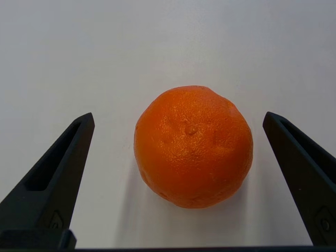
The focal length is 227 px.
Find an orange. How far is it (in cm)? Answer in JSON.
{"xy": [192, 146], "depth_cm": 11.2}
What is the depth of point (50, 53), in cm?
25.2
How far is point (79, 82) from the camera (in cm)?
23.0
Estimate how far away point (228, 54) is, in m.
0.218
